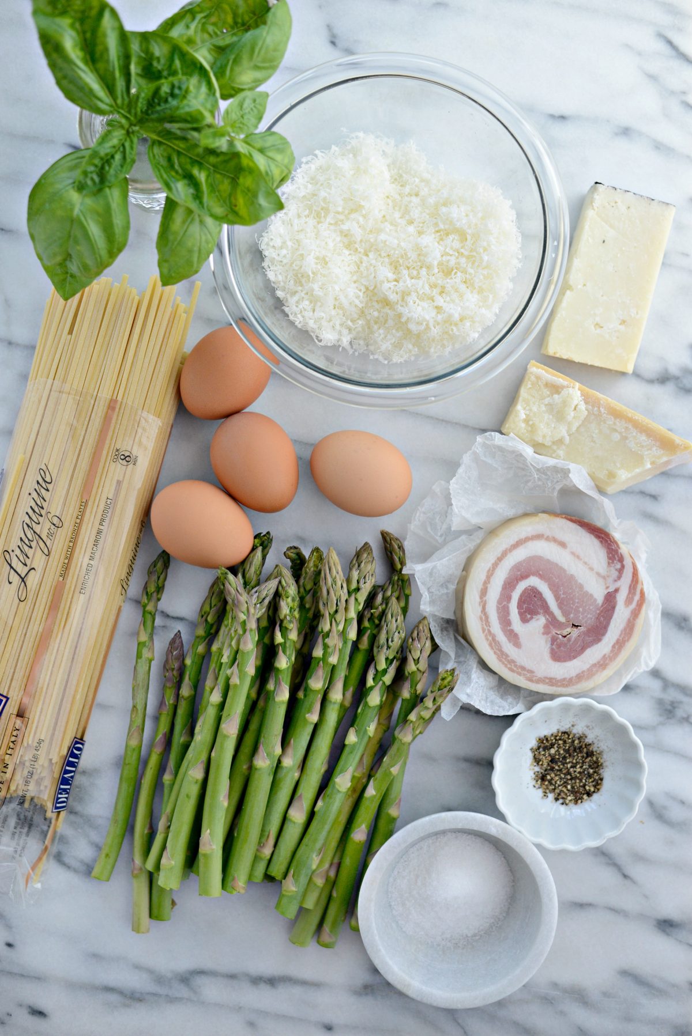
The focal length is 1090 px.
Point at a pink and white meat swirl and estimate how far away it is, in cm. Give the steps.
Position in the image: (552, 603)
Edge pixels: (471, 555), (631, 649)
Apparent span = √((631 − 471)² + (649 − 555)²) = 186 px
Actual span ≈ 9.8 cm
Distance from the camera = focal length × actual span ÷ apparent span = 1090 × 9.8 ÷ 186 = 57.4 cm
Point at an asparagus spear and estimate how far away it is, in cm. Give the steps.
Position in the image: (184, 715)
Edge pixels: (153, 917), (215, 578)
Apparent span = √((215 − 153)² + (917 − 578)²) = 345 px
Actual span ≈ 18.5 cm
Distance from the camera = focal length × actual span ÷ apparent span = 1090 × 18.5 ÷ 345 = 58.4 cm
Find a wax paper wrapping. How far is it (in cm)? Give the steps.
Position in the image: (474, 517)
Edge pixels: (491, 432), (530, 706)
Apparent span = √((530 − 491)² + (706 − 432)²) = 277 px
Actual span ≈ 14.9 cm
Distance from the camera = focal length × actual span ÷ apparent span = 1090 × 14.9 ÷ 277 = 58.6 cm
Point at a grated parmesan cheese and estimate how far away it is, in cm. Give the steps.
Position in the image: (390, 250)
Edge pixels: (268, 225), (511, 276)
Apparent span = √((511 − 268)² + (276 − 225)²) = 248 px
Actual span ≈ 11.5 cm
Distance from the camera = focal length × actual span ÷ apparent span = 1090 × 11.5 ÷ 248 = 50.5 cm
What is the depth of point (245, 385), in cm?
55.2
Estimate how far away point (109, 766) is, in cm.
59.3
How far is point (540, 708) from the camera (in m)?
0.571
